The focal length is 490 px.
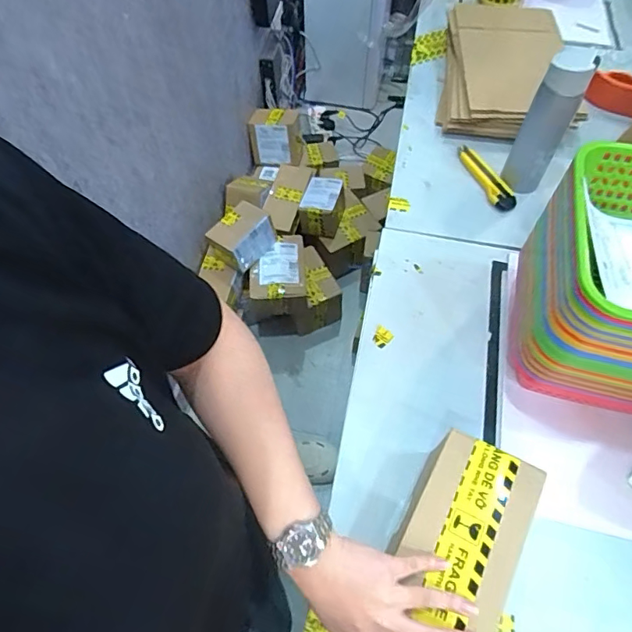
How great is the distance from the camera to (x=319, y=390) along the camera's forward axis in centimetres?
150.6

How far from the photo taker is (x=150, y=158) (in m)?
0.99

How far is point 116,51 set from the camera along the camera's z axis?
2.652 ft

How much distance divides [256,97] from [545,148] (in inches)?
44.46

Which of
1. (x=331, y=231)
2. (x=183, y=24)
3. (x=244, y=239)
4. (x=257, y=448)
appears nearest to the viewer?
(x=257, y=448)

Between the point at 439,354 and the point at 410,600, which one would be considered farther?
the point at 439,354

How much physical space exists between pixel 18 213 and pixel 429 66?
99.6cm

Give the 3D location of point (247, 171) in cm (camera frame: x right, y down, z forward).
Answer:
(-23.6, -50.3, 169.1)

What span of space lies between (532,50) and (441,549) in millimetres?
908

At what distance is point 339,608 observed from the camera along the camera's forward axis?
41.5 centimetres

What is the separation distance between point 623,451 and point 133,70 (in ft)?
3.18

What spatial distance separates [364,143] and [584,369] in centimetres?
159.2

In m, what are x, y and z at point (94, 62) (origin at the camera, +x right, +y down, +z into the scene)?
(-0.343, -0.393, 0.753)

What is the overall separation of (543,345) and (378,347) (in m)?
0.23

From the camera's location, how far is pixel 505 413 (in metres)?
0.65

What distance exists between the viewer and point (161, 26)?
93.7 centimetres

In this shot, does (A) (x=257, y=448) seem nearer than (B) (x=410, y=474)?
Yes

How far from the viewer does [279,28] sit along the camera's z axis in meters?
1.63

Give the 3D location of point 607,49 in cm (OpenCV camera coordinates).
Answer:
(62.3, -57.0, 103.2)

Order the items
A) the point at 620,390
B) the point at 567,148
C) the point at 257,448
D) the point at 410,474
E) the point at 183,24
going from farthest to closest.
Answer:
the point at 183,24 → the point at 567,148 → the point at 410,474 → the point at 620,390 → the point at 257,448

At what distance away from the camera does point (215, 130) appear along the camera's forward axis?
1.35m

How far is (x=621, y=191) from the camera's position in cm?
55.6

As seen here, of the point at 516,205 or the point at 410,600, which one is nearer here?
the point at 410,600
